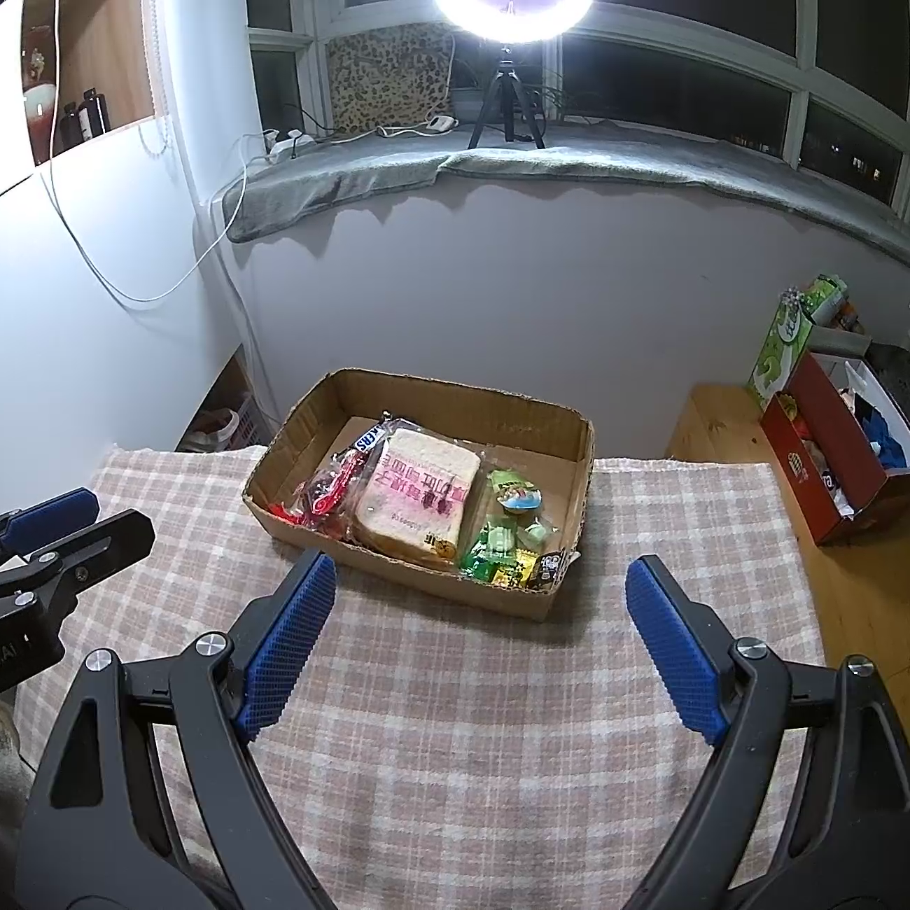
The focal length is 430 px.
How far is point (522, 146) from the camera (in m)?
0.581
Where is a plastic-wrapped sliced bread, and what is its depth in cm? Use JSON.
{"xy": [418, 488], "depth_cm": 32.6}
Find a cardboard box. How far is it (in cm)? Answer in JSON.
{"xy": [542, 440], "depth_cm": 38.6}
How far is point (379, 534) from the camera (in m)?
0.298
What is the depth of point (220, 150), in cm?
57.9
